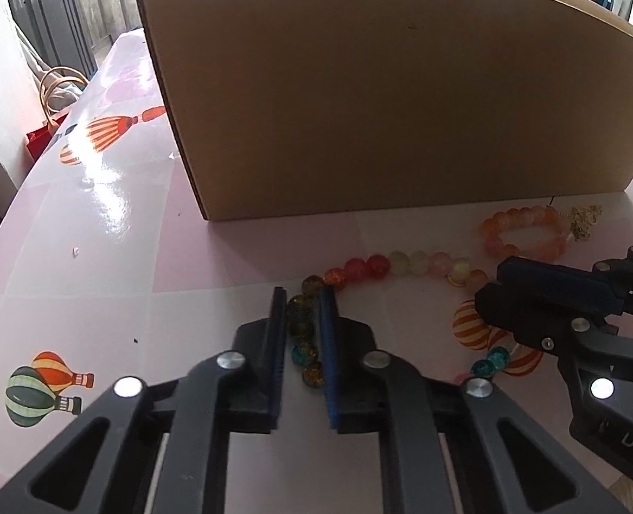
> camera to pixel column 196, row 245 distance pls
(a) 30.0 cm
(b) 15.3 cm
b
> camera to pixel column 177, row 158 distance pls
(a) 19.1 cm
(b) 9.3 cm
a
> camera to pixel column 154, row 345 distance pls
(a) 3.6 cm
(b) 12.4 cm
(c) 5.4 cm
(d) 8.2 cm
b
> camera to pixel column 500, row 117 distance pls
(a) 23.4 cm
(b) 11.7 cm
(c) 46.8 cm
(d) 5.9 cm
b
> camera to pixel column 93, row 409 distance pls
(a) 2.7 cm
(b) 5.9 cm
b
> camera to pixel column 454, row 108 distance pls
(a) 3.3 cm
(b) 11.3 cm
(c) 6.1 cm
b
